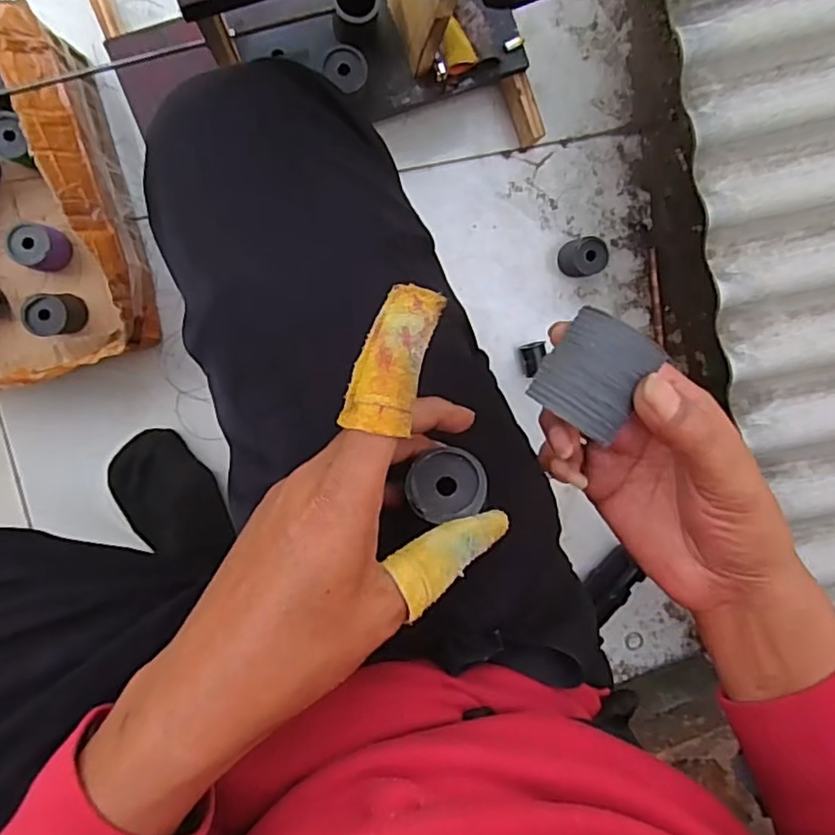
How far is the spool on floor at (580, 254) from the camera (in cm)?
73.5
